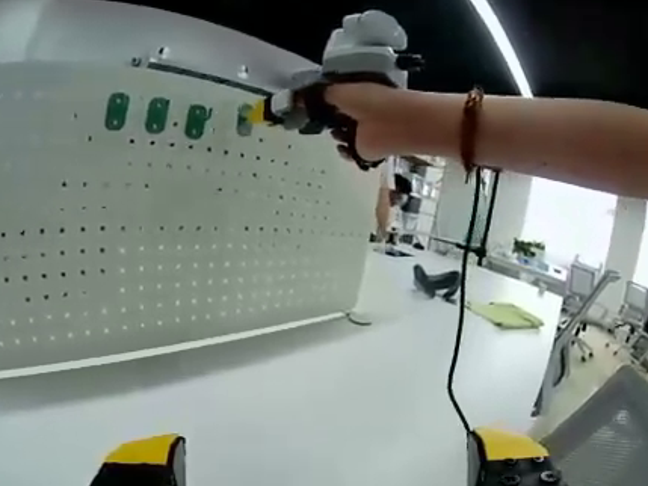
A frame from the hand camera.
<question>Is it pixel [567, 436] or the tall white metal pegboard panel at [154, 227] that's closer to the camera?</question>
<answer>Going with pixel [567, 436].</answer>
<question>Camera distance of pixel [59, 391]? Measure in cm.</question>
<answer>About 24.4 cm from the camera.</answer>
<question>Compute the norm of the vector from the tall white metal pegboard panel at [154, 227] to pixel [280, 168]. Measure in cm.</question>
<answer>Looks like 20.2 cm.</answer>
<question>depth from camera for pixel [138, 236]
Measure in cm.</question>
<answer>Approximately 34.1 cm.</answer>
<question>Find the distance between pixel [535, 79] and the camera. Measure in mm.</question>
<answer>2832 mm.</answer>
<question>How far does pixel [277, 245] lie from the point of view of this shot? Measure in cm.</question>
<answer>49.8 cm or so.</answer>
